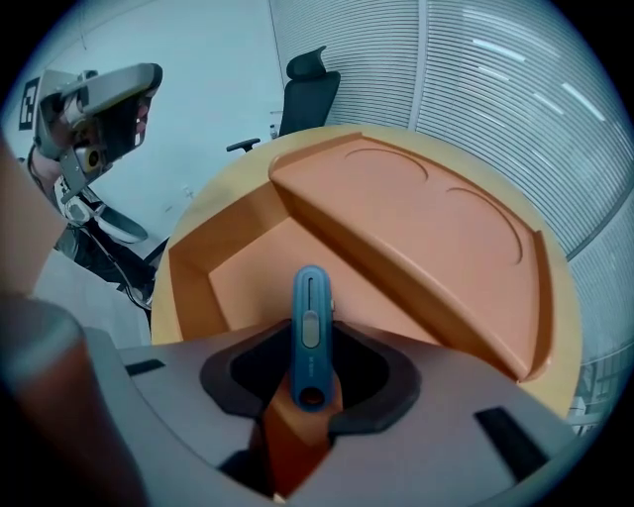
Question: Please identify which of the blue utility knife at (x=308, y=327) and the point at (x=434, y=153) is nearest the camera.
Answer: blue utility knife at (x=308, y=327)

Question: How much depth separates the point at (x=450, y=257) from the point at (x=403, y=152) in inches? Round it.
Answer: 3

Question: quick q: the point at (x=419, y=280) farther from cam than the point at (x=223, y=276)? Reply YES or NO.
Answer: NO

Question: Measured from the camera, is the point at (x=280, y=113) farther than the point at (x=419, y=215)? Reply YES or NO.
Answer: YES

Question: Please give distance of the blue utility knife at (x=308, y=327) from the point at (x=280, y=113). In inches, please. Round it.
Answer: 67

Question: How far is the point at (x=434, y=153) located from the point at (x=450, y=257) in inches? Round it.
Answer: 20

